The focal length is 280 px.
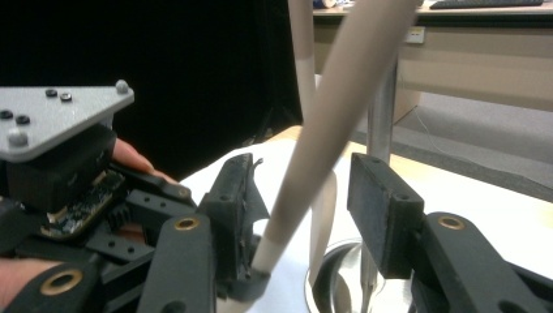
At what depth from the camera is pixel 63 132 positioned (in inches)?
4.68

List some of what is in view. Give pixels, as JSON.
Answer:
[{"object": "handle", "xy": [339, 118]}]

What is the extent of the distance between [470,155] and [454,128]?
13.05 inches

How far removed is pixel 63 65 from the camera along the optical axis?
2.211ft

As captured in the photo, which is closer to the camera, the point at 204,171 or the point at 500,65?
the point at 204,171

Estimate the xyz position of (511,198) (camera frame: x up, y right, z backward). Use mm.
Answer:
(-68, 377, -449)

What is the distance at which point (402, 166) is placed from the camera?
549 millimetres

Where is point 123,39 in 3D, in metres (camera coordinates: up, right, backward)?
(0.314, -0.412, -0.759)

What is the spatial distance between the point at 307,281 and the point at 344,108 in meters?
0.310

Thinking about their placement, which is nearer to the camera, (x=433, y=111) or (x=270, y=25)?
(x=270, y=25)

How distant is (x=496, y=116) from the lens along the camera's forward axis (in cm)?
192.9

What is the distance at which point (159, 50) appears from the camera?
84.2cm

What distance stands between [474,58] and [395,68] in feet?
5.032

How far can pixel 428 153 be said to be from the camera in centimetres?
166.5

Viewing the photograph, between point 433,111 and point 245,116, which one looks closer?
point 245,116

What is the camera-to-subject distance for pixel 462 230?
2.61 inches

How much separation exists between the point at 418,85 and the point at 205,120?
1.260 m

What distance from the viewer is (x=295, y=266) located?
37.1 centimetres
